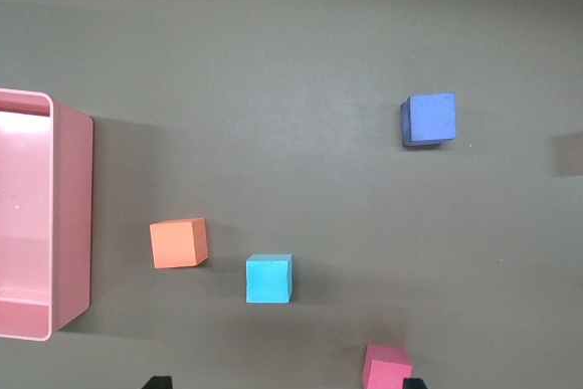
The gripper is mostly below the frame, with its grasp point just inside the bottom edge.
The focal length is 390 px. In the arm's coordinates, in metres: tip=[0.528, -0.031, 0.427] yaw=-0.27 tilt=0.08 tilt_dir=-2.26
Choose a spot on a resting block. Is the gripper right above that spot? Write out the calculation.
Resting block: pixel (387, 365)
Going straight down, the gripper lands at: (316, 234)
Gap right in the picture ≈ 0.100 m
Gap up in the picture ≈ -0.180 m
Picture right, in the arm's axes = (cos(yaw), sin(yaw)) = (cos(-0.27), sin(-0.27)) = (0.964, -0.267)
Picture up, in the arm's axes = (-sin(yaw), cos(yaw)) = (0.267, 0.964)
Move = gap right × picture right + gap up × picture up = 0.100 × (0.964, -0.267) + (-0.180) × (0.267, 0.964) = (0.048, -0.200) m
Goal = tip + move = (0.528, -0.031) + (0.048, -0.200) = (0.576, -0.231) m
Length of the move = √(0.048² + (-0.200)²) = 0.206 m
Lined up (within 0.02 m)? 0.206 ≥ 0.02, so no
